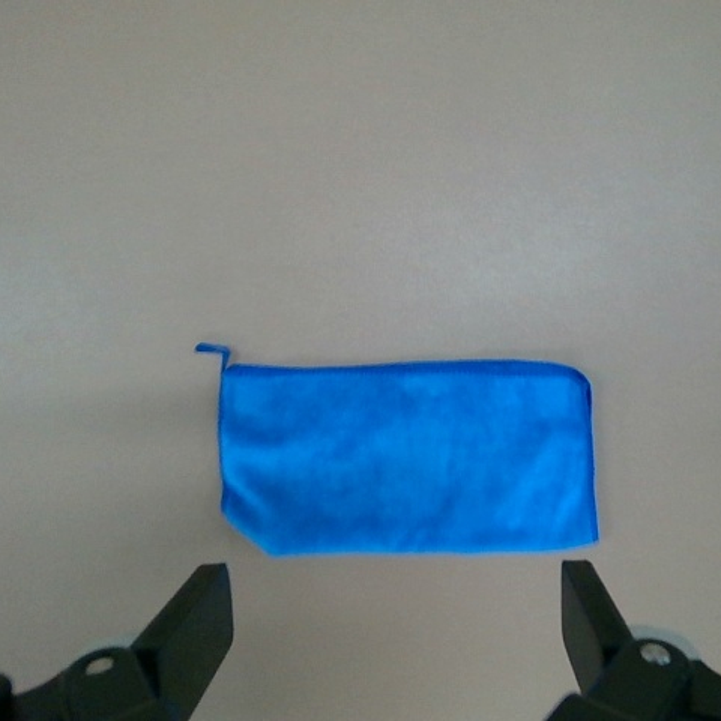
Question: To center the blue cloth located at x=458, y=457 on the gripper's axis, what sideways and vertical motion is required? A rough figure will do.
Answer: right by 3 centimeters, down by 4 centimeters

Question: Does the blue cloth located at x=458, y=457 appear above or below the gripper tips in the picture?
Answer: above

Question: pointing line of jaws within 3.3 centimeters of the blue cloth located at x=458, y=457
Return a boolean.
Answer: false

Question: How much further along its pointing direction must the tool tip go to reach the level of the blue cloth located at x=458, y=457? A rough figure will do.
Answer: 28 centimeters

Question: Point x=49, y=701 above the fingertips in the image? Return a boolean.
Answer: false

